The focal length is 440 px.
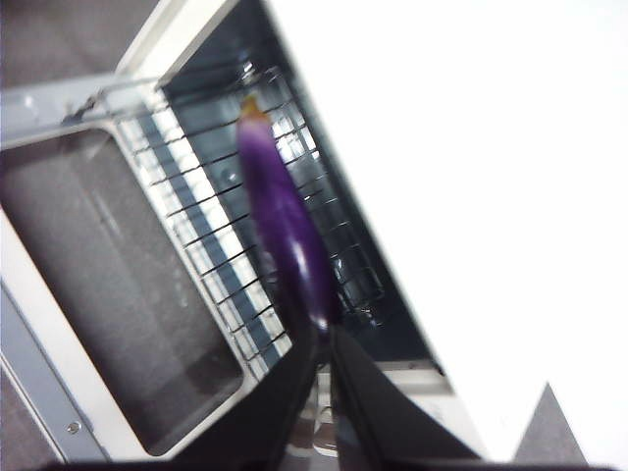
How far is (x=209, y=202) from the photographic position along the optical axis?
35.3 cm

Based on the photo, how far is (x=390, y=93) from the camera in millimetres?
275

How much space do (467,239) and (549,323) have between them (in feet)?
0.391

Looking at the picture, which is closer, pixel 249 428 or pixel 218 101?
pixel 249 428

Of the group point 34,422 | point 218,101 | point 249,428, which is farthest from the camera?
point 218,101

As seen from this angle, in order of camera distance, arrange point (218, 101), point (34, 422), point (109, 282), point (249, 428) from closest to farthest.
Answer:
point (249, 428) → point (34, 422) → point (109, 282) → point (218, 101)

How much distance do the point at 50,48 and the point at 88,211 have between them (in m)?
0.133

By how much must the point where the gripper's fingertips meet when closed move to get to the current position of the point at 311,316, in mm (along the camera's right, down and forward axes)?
(-8, 30, 196)

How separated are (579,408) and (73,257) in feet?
2.592

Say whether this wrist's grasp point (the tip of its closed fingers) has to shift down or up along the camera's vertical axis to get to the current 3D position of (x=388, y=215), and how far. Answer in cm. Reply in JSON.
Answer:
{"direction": "up", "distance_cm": 4.0}

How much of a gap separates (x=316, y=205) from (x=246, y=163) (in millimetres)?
114

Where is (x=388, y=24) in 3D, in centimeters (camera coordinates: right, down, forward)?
(4.3, -13.6, 28.8)

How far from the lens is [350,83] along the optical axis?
25.3 cm

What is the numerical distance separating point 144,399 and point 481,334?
0.811 feet

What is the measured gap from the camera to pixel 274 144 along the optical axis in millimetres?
327

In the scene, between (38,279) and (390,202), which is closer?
(390,202)

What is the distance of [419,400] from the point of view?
0.928 feet

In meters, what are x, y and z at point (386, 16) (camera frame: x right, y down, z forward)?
(0.042, -0.141, 0.288)

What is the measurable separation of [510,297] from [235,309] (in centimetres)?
21.7

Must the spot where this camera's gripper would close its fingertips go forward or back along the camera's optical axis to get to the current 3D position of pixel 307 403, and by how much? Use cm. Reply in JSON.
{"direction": "back", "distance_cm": 3.1}

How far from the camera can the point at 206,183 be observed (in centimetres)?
34.8

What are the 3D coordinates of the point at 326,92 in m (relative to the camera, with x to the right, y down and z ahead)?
(0.002, -0.077, 0.239)

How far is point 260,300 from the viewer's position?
358 mm

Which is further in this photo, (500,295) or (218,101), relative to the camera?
(218,101)

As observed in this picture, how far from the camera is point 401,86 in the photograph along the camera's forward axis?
0.284 m

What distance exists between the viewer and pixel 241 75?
1.266 ft

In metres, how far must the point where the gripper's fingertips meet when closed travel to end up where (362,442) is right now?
0.052
